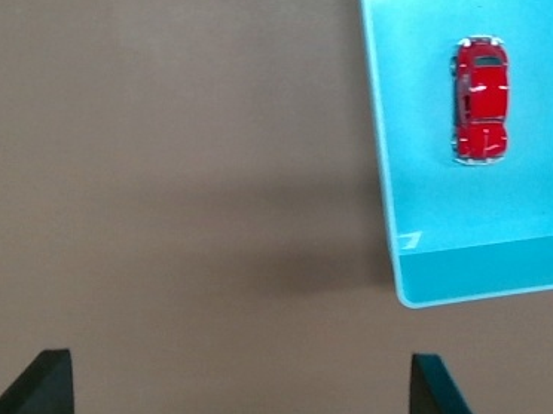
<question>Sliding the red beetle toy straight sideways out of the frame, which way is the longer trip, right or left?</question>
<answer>left</answer>
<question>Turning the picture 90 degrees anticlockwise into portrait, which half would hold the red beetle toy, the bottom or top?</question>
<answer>top</answer>
